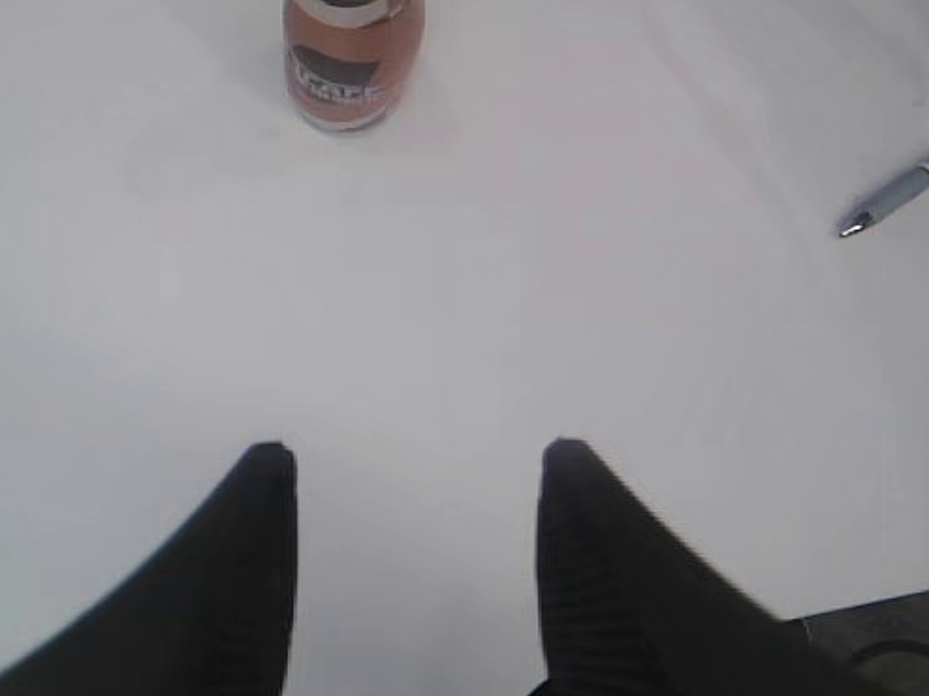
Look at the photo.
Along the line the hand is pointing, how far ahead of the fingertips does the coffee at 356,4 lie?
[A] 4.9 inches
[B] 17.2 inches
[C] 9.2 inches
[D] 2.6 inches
C
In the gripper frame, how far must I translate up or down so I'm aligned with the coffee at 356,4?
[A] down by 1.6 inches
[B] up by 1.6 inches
B
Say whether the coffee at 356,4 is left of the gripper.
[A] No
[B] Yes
B
